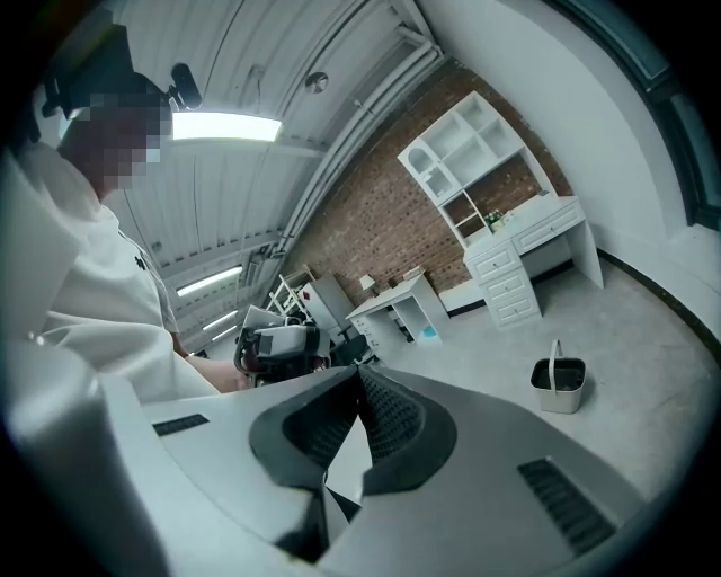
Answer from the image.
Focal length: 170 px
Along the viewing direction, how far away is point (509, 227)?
1.11m.
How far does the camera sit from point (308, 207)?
2.42m.
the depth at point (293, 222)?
2.53m.
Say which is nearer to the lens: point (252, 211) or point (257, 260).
Point (252, 211).
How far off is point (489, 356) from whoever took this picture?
1.09m.
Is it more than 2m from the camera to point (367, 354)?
Yes.
